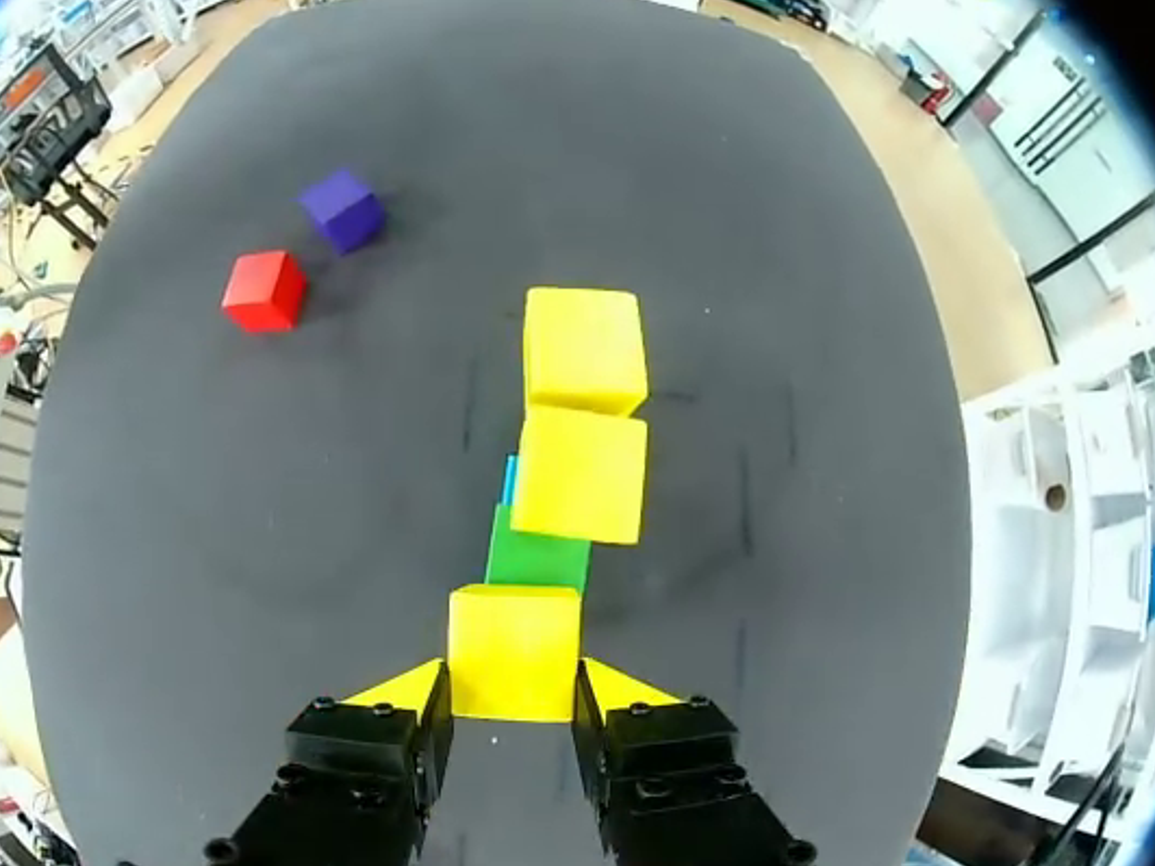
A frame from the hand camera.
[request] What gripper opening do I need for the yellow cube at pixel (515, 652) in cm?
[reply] 2.8 centimetres, roughly.
